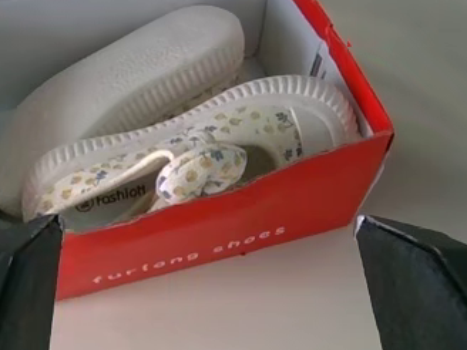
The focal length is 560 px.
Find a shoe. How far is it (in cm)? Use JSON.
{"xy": [265, 124], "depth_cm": 24.1}
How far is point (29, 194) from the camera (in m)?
0.25
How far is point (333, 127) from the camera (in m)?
0.24
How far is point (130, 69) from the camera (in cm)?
27.0
